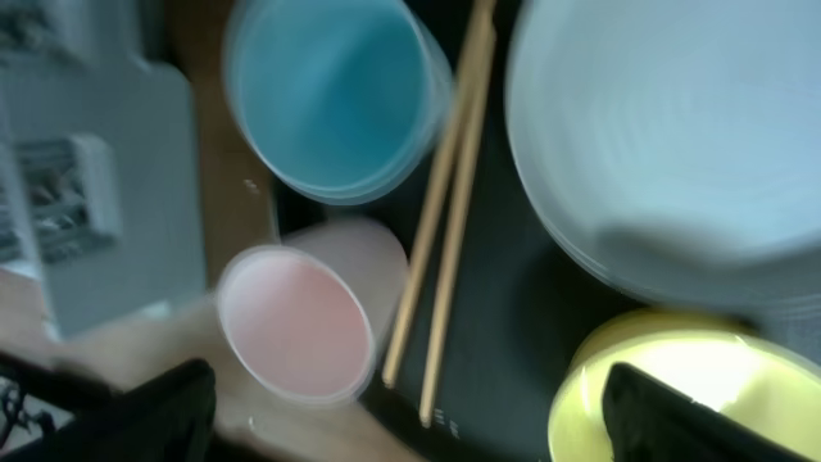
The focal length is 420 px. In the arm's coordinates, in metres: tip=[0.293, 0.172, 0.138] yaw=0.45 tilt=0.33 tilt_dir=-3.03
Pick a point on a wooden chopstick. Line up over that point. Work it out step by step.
Wooden chopstick: pixel (475, 123)
Going straight down, the gripper lands at: (489, 214)
Error right in the image ≈ -0.010 m
Error up in the image ≈ 0.048 m
Image right, in the arm's axes = (cos(yaw), sin(yaw)) = (cos(0.45), sin(0.45)) = (0.900, 0.435)
Image up, in the arm's axes = (-sin(yaw), cos(yaw)) = (-0.435, 0.900)
Move = error right * image right + error up * image up = -0.010 * (0.900, 0.435) + 0.048 * (-0.435, 0.900) = (-0.030, 0.039) m
Goal = tip + move = (0.293, 0.172) + (-0.030, 0.039) = (0.263, 0.211) m
Distance to move = sqrt((-0.030)^2 + 0.039^2) = 0.049 m
Lined up already (within 0.02 m)? 0.049 >= 0.02, so no
